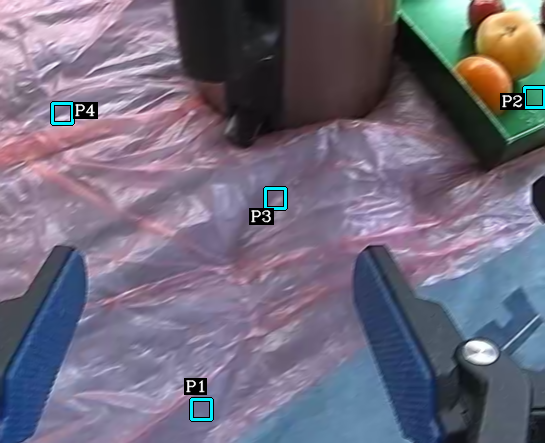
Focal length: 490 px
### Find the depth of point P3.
About 0.271 meters.

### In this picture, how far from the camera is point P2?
About 0.315 meters.

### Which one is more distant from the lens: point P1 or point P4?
Point P4.

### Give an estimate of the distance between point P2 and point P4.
About 0.339 meters.

